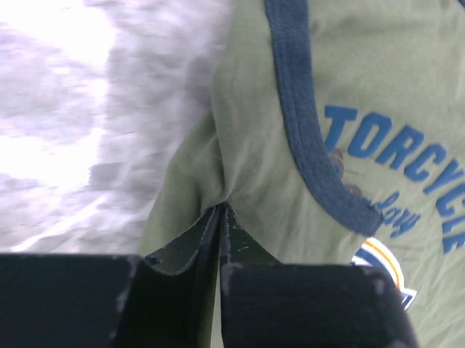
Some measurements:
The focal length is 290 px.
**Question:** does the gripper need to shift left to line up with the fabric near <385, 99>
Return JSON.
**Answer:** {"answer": false}

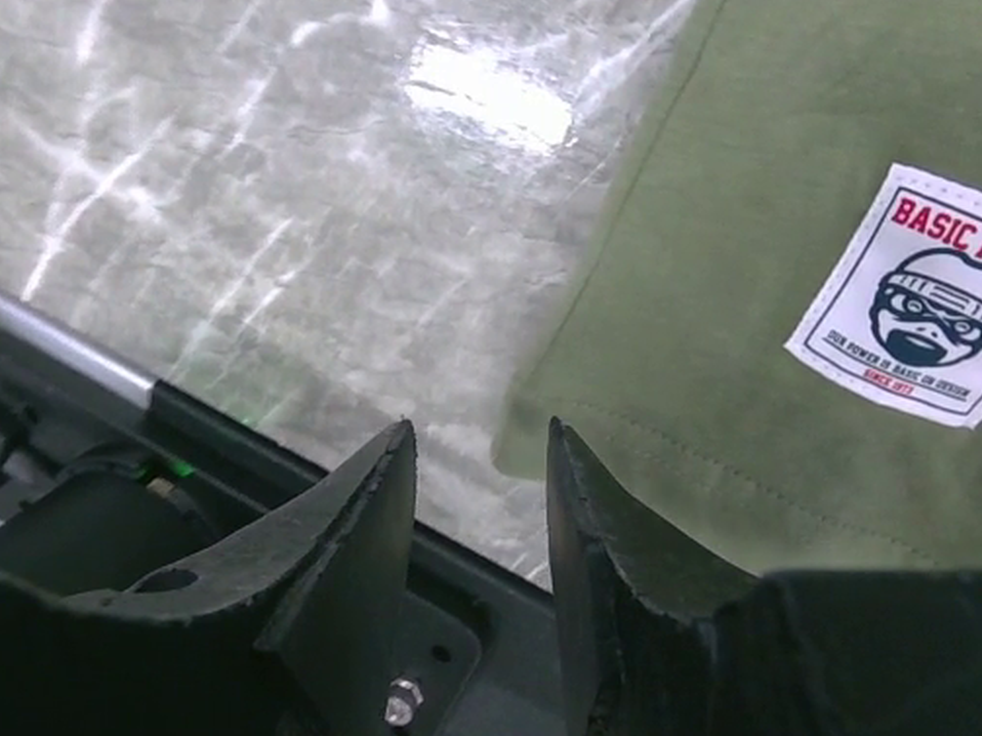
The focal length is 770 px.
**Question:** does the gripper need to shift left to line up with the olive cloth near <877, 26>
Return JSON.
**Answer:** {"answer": false}

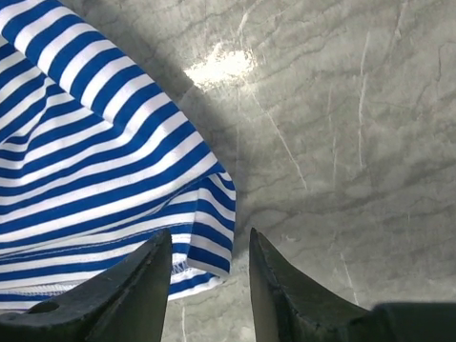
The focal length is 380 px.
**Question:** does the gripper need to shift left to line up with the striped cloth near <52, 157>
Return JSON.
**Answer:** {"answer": true}

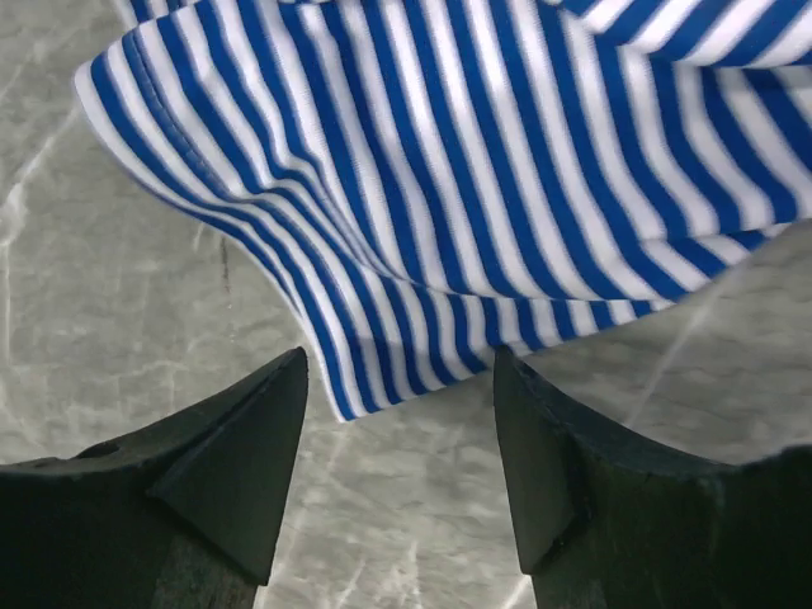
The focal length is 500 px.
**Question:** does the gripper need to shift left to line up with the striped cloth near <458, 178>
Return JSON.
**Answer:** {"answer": false}

